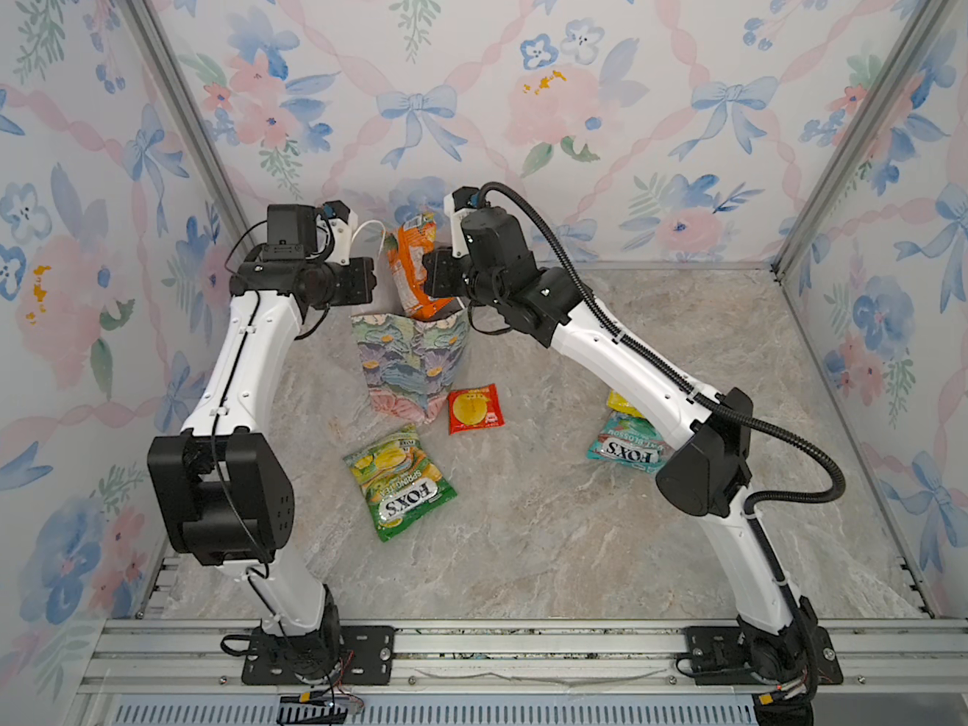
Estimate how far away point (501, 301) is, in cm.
63.7
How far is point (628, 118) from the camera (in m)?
1.00
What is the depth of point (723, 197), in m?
1.14
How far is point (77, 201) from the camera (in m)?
0.72
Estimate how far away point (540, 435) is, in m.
0.97
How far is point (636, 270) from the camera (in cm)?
122.5
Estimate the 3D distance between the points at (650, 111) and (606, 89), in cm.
9.4
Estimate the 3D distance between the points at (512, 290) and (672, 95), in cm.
57.1
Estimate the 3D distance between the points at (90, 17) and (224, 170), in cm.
33.7
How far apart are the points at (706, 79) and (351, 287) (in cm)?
70.1
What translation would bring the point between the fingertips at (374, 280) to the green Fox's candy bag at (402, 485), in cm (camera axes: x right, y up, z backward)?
4.4, -32.9, -0.9
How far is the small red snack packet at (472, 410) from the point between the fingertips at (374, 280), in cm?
29.5
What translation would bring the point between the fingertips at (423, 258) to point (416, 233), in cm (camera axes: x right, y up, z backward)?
-1.0, 3.8, -0.3
